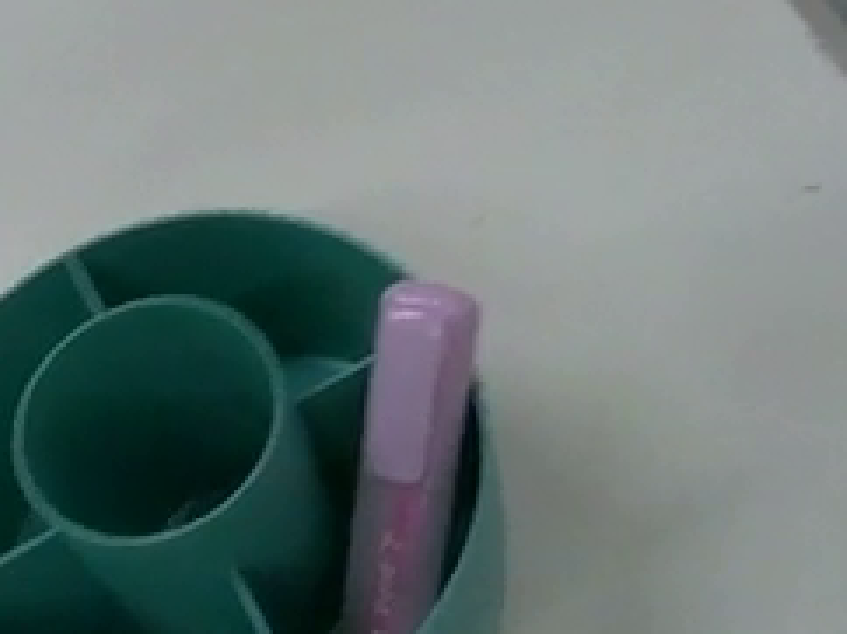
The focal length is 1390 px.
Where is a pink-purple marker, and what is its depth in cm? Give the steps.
Position in the image: (428, 324)
Edges: (361, 479), (454, 491)
Apparent size = √((454 − 361)² + (491 − 479)²) = 94 px
Real size ≈ 2.2 cm
Depth = focal length × real size ÷ apparent size = 1390 × 2.2 ÷ 94 = 32.5 cm
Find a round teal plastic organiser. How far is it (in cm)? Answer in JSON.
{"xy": [127, 457], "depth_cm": 36.3}
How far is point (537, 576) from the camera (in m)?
0.399
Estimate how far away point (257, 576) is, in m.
0.320
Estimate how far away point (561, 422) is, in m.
0.419
